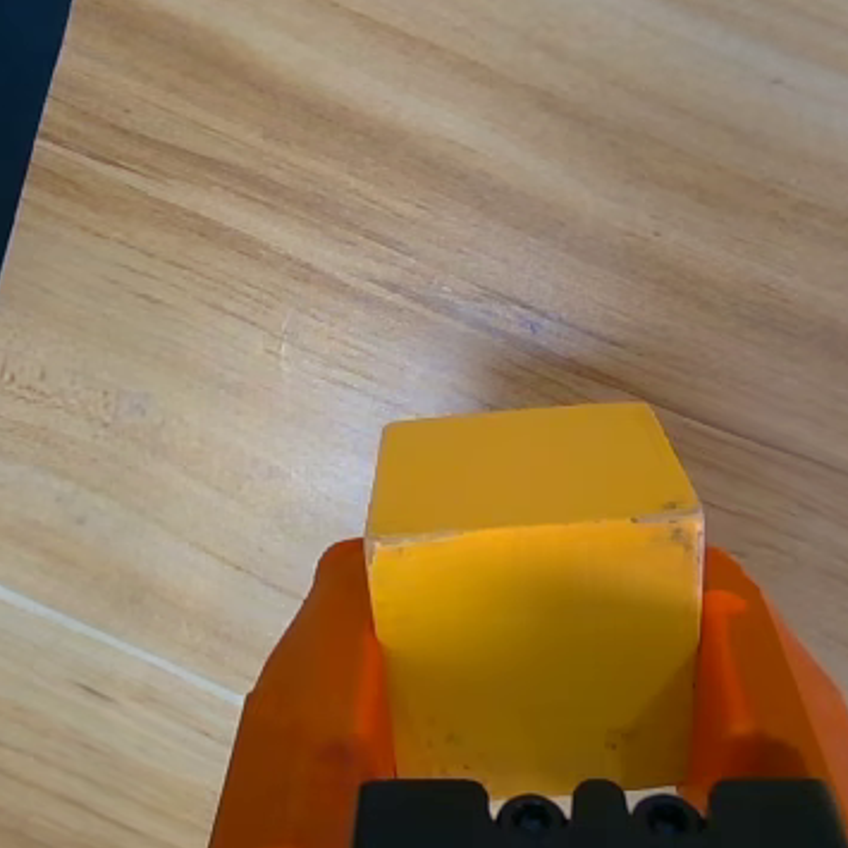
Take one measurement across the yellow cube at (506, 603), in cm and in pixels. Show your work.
True span: about 4.0 cm
Edges: (373, 612), (699, 591)
Span in pixels = sqrt((699 - 373)^2 + (612 - 591)^2) = 327 px
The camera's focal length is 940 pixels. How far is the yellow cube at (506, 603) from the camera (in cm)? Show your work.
Depth = focal length * true span / span in pixels = 940 * 4.0 / 327 = 11.5 cm
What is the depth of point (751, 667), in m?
0.109
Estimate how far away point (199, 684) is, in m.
0.210
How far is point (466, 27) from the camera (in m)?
0.170
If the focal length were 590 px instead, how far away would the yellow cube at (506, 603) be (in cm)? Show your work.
Depth = focal length * true span / span in pixels = 590 * 4.0 / 327 = 7.2 cm
